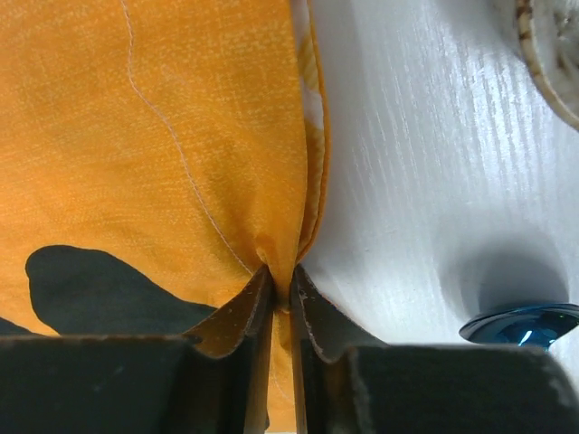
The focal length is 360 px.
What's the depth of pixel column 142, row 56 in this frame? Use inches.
4.1 in.
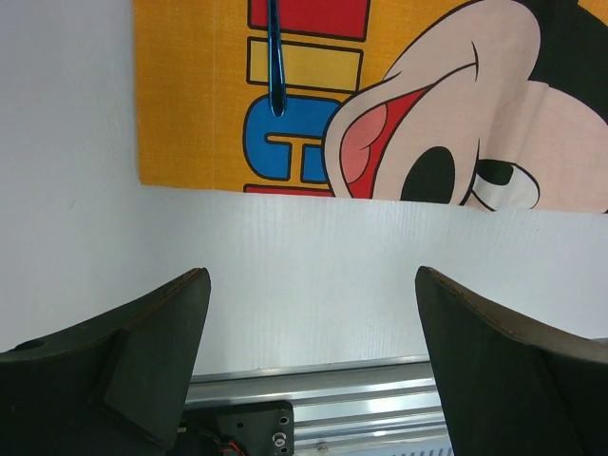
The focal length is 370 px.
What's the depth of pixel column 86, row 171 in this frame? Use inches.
9.7 in.
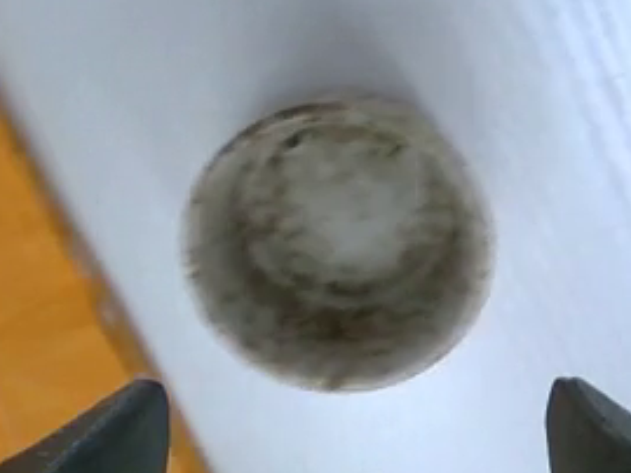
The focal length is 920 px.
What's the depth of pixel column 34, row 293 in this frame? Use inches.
10.5 in.
